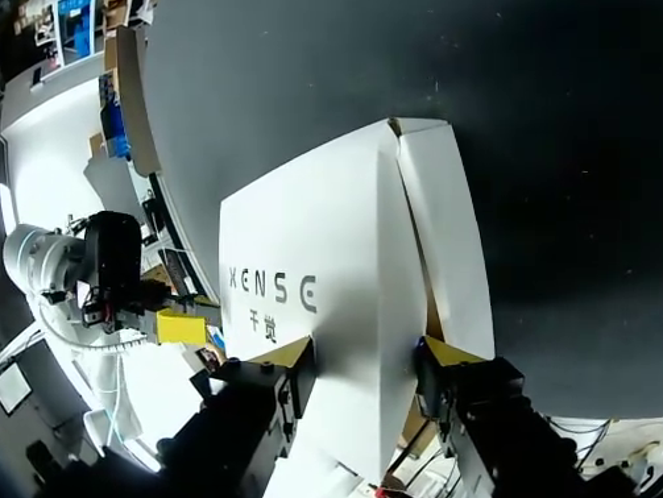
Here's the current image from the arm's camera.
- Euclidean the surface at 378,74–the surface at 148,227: 1461 mm
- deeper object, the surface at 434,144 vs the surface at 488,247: The surface at 488,247
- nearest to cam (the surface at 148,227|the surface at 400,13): The surface at 400,13
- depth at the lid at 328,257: 109 mm
